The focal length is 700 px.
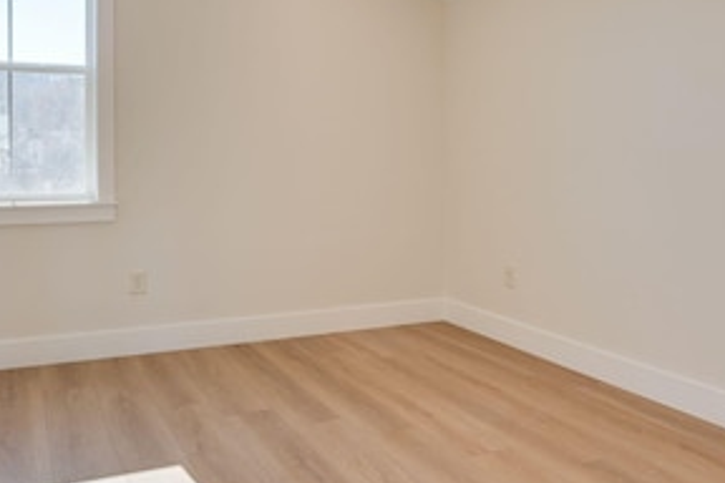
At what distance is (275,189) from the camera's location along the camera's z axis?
4.05m

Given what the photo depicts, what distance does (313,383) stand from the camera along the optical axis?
337 cm

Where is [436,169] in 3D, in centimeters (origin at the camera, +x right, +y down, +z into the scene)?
(47, -48, 452)

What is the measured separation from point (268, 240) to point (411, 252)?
3.18ft

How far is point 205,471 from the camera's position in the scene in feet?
8.19

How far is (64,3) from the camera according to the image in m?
3.49

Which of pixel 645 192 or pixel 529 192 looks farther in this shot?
pixel 529 192

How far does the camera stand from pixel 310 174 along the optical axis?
4136 millimetres

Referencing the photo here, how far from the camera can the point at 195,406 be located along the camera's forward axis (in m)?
3.07

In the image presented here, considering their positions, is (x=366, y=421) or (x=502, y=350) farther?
(x=502, y=350)

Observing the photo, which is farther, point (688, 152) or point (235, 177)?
point (235, 177)

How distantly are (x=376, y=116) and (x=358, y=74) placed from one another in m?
0.29

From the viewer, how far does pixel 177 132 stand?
3753mm

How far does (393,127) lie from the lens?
4.35m

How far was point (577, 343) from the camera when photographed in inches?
142

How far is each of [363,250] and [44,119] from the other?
6.47 feet

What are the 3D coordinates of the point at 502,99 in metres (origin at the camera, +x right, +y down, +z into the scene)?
(0.79, -0.83, 3.97)

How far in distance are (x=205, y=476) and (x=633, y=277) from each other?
204 centimetres

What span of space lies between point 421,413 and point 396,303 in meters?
1.48

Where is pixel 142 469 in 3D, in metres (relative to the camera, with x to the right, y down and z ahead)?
(-0.77, 0.78, 2.51)

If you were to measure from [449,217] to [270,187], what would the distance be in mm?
1209

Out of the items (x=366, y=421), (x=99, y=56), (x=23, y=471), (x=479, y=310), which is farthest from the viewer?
(x=479, y=310)

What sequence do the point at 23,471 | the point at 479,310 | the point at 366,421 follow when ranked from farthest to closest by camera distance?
the point at 479,310
the point at 366,421
the point at 23,471
